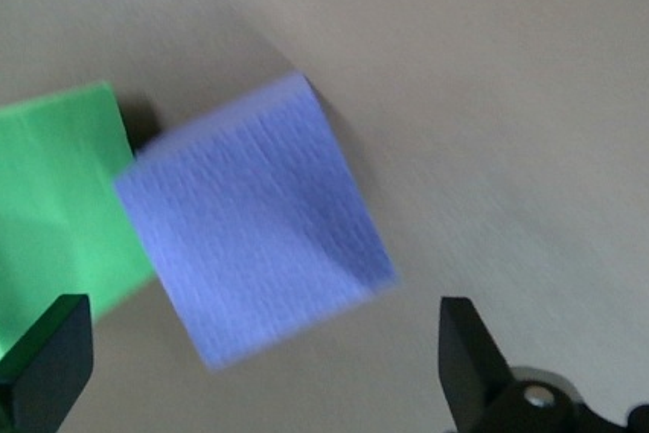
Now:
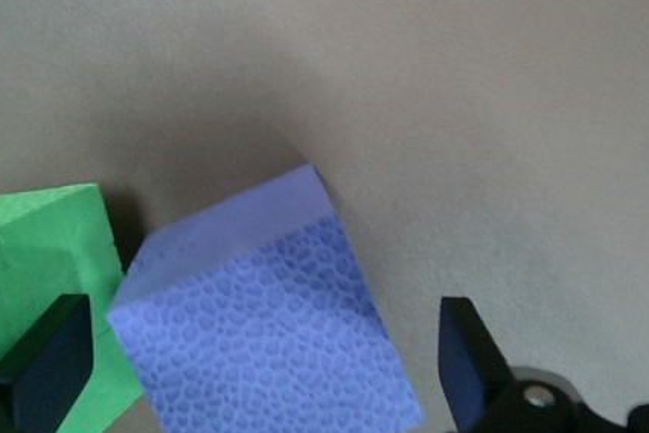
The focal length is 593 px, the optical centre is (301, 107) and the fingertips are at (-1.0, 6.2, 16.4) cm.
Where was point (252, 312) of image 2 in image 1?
[240, 181]
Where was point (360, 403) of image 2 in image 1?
[341, 266]
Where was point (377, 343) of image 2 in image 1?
[355, 213]
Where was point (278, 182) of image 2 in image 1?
[271, 85]
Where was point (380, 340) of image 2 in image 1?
[358, 210]
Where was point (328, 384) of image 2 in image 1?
[311, 249]
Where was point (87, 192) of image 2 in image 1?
[101, 91]
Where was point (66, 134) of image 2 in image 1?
[76, 48]
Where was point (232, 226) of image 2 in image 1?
[226, 115]
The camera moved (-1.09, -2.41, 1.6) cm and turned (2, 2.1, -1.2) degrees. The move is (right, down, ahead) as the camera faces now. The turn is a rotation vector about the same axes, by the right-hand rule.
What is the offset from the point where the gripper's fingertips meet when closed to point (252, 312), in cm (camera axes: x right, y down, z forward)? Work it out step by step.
Same point in image 1: (240, 181)
Lens distortion: small
With the camera's turn undone = (240, 181) rotated by (-2, -2.1, 1.2) degrees = (216, 201)
Parallax in y = 201 - 312 = -111 px
Pixels from centre = 201 - 107 = 94 px
Depth = (focal length * move down - pixels from centre * move ahead) / parallax = (593 * (-2.41) - 94 * 1.6) / (-111) = (-1429.13 - 150.4) / (-111) = -1579.53 / (-111) = 14.2 cm
Right of the camera = (x - centre x) * depth / focal length = (252 - 301) * 14.2 / 593 = -1.2 cm
Down from the camera = (y - centre y) * depth / focal length = (312 - 107) * 14.2 / 593 = 4.9 cm
From the fingertips = (right, down, depth) - fingertips = (-1.2, 4.9, 14.2) - (-1.0, 6.2, 16.4) = (-0.2, -1.3, -2.2) cm
Would closing now pinch that exact spot? maybe
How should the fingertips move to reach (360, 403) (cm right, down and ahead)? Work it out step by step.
Same point in image 1: (341, 266)
Lens distortion: small
With the camera's turn undone = (341, 266) rotated by (-2, -2.1, 1.2) degrees = (316, 289)
Parallax in y = 289 - 403 = -114 px
Pixels from centre = 289 - 107 = 182 px
Depth = (focal length * move down - pixels from centre * move ahead) / parallax = (593 * (-2.41) - 182 * 1.6) / (-114) = (-1429.13 - 291.2) / (-114) = -1720.33 / (-114) = 15.1 cm
Right of the camera = (x - centre x) * depth / focal length = (360 - 301) * 15.1 / 593 = 1.5 cm
Down from the camera = (y - centre y) * depth / focal length = (403 - 107) * 15.1 / 593 = 7.5 cm
From the fingertips = (right, down, depth) - fingertips = (1.5, 7.5, 15.1) - (-1.0, 6.2, 16.4) = (2.5, 1.3, -1.3) cm
Would closing now pinch that exact spot? maybe
